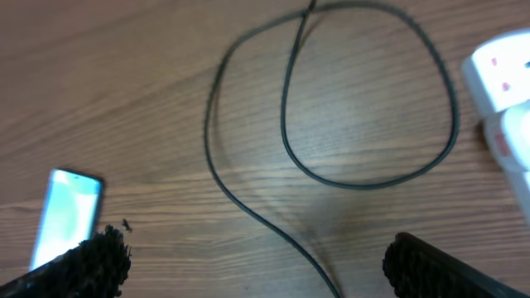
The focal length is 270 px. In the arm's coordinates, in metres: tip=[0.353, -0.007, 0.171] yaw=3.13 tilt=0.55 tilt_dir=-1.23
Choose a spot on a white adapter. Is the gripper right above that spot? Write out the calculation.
White adapter: pixel (495, 69)
Where the gripper would land: (300, 197)
Gap right in the image ≈ 0.162 m
Gap up in the image ≈ 0.111 m
Image right, in the arm's axes = (cos(yaw), sin(yaw)) = (cos(3.13), sin(3.13)) = (-1.000, 0.012)
Image up, in the arm's axes = (-sin(yaw), cos(yaw)) = (-0.012, -1.000)
Move = gap right × image right + gap up × image up = 0.162 × (-1.000, 0.012) + 0.111 × (-0.012, -1.000) = (-0.163, -0.109) m
New position = tip + move = (0.353, -0.007) + (-0.163, -0.109) = (0.190, -0.116) m
Distance to move = √((-0.163)² + (-0.109)²) = 0.196 m
Lined up (within 0.02 m)? 0.196 ≥ 0.02, so no
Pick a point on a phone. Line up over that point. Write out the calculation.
Phone: pixel (72, 199)
Where the gripper would land: (300, 197)
Gap right in the image ≈ -0.275 m
Gap up in the image ≈ -0.010 m
Image right, in the arm's axes = (cos(yaw), sin(yaw)) = (cos(3.13), sin(3.13)) = (-1.000, 0.012)
Image up, in the arm's axes = (-sin(yaw), cos(yaw)) = (-0.012, -1.000)
Move = gap right × image right + gap up × image up = -0.275 × (-1.000, 0.012) + (-0.010) × (-0.012, -1.000) = (0.275, 0.007) m
New position = tip + move = (0.353, -0.007) + (0.275, 0.007) = (0.628, 0.000) m
Distance to move = √(0.275² + 0.007²) = 0.275 m
Lined up before the move (within 0.02 m)? 0.275 ≥ 0.02, so no
